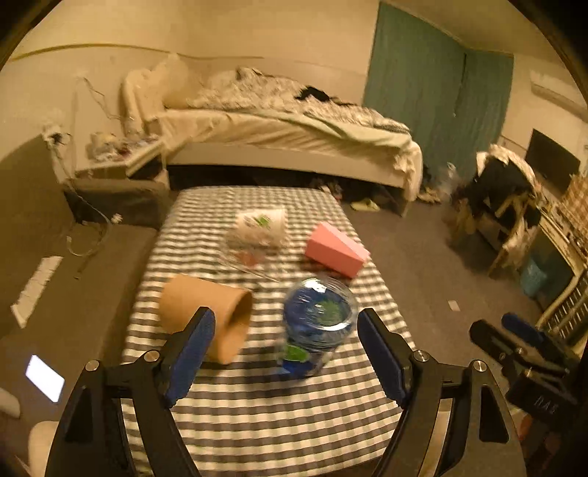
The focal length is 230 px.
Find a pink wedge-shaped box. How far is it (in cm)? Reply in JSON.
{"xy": [329, 246], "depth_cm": 34.7}
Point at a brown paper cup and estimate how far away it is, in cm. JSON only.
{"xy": [184, 294], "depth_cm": 21.6}
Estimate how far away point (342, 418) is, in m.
0.198
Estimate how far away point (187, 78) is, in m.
1.623
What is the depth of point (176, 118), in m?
1.161
